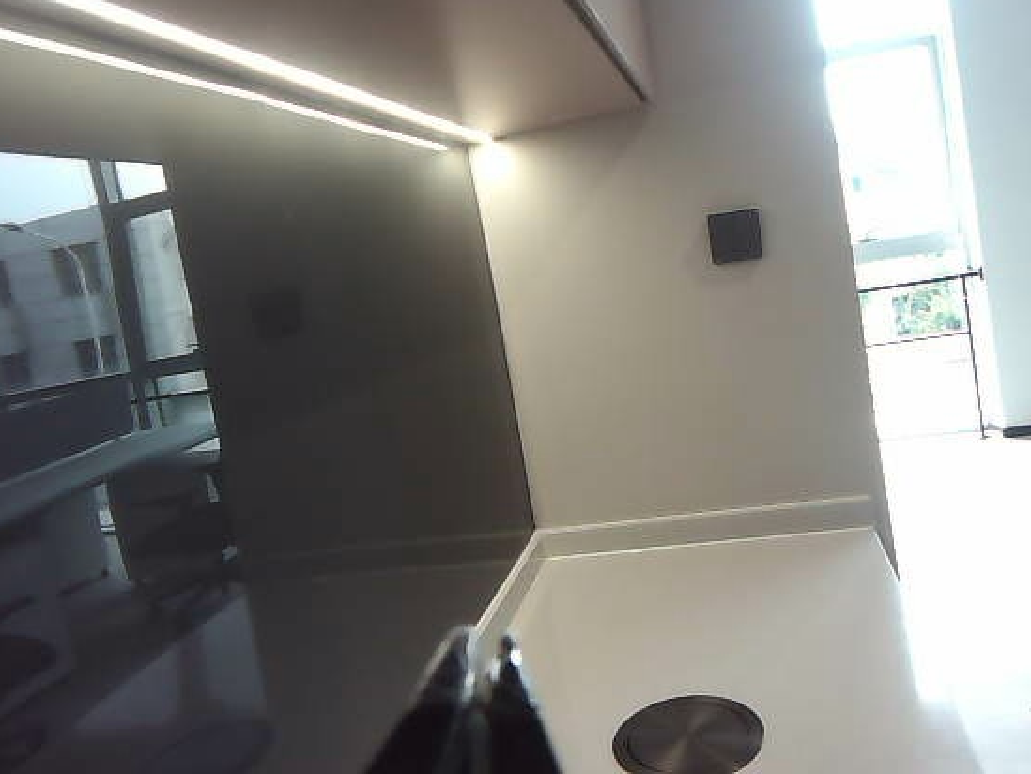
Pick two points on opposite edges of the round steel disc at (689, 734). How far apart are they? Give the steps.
Physical size ≈ 17.1 cm
Edges: (615, 734), (765, 734)
Size in the image = 765 - 615 = 150 px
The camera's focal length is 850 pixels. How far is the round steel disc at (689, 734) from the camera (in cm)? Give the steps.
Distance = focal length · physical size / size in the image = 850 · 17.1 / 150 = 96.9 cm
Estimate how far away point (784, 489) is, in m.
1.484
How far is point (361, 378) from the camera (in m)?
1.012
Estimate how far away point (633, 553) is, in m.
1.538
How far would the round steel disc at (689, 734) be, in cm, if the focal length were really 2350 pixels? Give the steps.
Distance = focal length · physical size / size in the image = 2350 · 17.1 / 150 = 267.9 cm
